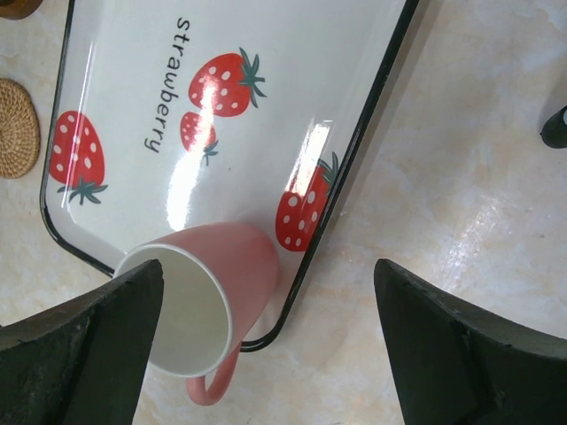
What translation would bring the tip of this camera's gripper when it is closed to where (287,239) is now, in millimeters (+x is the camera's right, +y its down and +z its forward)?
(9, -1, 145)

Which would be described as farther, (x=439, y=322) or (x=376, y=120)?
(x=376, y=120)

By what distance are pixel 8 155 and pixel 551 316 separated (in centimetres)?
49.3

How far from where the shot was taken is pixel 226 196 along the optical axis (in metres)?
0.308

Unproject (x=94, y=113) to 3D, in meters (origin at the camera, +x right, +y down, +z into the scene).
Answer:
(-0.170, -0.088, 0.340)

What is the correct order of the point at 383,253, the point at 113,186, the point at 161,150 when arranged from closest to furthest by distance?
the point at 383,253 < the point at 161,150 < the point at 113,186

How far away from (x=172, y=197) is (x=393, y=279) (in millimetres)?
242

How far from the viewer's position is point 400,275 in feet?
0.404

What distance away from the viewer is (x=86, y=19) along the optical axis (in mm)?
324

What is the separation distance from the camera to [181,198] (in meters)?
0.323

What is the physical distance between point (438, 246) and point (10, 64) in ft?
1.400

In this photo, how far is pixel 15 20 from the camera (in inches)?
14.12

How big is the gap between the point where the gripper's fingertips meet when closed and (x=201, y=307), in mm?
120

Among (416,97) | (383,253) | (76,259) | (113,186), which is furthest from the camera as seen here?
(76,259)

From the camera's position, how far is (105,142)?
0.341 metres

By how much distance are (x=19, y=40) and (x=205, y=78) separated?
0.212 meters

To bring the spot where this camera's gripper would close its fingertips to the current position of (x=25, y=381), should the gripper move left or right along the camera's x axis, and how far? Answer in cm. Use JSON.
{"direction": "left", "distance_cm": 3.9}

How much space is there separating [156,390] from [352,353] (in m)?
0.211

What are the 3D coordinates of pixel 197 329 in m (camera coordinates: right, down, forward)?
(-0.055, 0.074, 0.241)

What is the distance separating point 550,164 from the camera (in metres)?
0.229

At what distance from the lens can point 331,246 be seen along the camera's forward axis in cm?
28.7

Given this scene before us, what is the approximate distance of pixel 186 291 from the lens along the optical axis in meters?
0.253

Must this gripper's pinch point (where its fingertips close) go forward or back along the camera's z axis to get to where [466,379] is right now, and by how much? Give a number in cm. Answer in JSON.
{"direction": "back", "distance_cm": 7.0}

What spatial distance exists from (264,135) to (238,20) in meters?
0.085

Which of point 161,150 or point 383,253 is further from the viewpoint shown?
point 161,150

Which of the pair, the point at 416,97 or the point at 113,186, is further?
the point at 113,186

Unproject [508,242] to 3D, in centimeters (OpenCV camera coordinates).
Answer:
(14.3, 1.9, 24.4)
